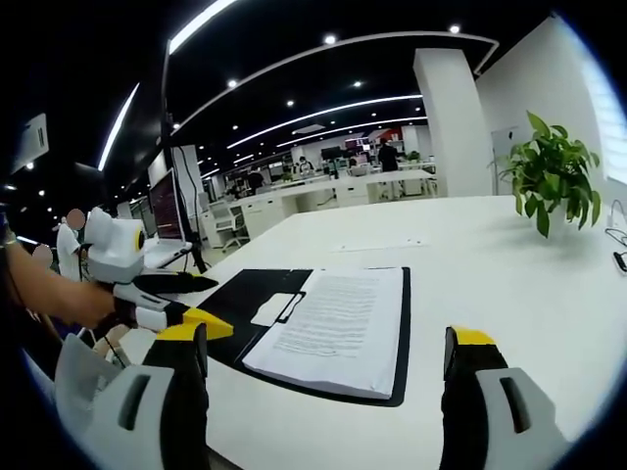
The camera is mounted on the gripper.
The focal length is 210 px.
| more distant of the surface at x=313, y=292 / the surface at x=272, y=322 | the surface at x=313, y=292 |
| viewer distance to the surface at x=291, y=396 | 21 centimetres |
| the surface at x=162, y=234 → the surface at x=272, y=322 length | 64 centimetres |
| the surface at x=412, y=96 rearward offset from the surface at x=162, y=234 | 321 centimetres |
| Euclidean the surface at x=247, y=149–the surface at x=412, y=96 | 479 centimetres |
